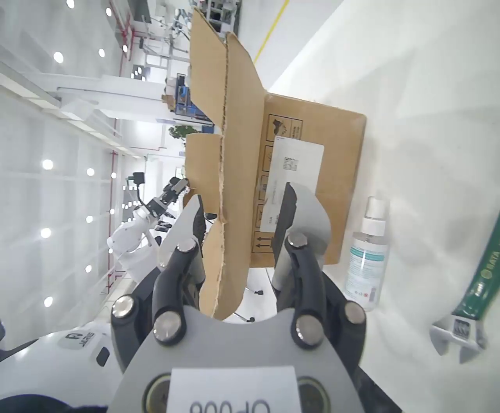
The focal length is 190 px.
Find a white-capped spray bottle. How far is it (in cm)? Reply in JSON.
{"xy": [367, 258], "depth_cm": 22.2}
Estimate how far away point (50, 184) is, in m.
4.678
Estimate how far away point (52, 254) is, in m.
4.768
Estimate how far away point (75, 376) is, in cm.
29.5
